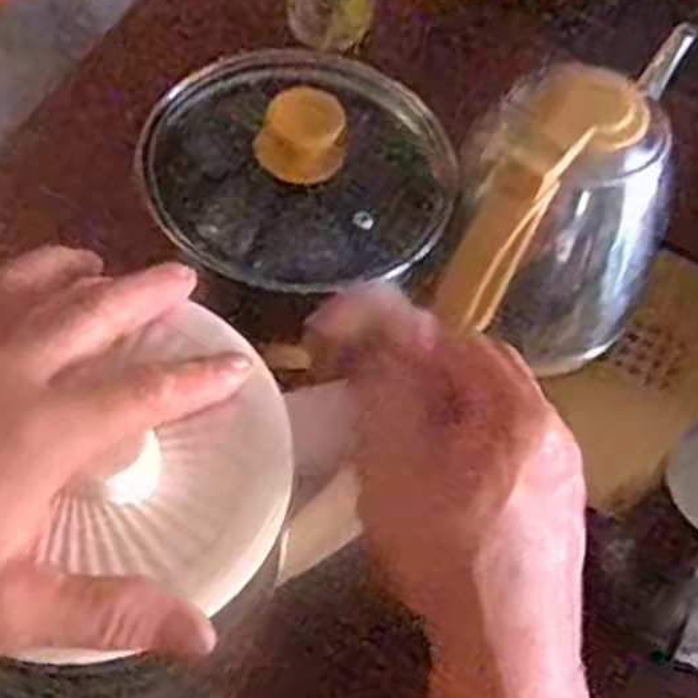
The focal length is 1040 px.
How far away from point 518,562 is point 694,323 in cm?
33.2

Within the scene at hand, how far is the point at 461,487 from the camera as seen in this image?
1.295ft

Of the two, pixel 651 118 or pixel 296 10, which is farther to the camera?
pixel 296 10

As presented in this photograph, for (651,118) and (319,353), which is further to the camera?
(651,118)

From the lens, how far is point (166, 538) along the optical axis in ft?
1.149

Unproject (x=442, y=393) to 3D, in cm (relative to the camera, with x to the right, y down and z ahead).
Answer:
(3.5, 1.8, 40.3)

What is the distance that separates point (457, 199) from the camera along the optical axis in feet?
1.799

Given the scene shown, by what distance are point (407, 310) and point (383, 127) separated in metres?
0.174

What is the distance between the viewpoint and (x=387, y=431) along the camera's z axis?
1.327 feet

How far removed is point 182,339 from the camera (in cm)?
39.6

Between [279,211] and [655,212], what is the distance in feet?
0.622

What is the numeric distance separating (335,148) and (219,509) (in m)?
0.245

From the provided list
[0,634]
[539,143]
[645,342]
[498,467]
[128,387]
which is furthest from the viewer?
[645,342]

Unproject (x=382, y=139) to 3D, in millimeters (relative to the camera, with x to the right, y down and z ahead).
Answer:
(15, -102, 552)

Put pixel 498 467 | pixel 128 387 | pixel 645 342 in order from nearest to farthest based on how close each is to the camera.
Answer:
1. pixel 128 387
2. pixel 498 467
3. pixel 645 342

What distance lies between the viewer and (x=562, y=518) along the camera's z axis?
38.0 centimetres

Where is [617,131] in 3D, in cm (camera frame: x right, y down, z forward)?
(12.4, -9.8, 52.6)

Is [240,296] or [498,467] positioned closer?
[498,467]

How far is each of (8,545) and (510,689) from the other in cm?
17.3

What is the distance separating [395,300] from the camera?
0.409 metres

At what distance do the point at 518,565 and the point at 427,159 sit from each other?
0.250 m

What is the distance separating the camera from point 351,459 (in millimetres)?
408

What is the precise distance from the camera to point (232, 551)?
13.77 inches
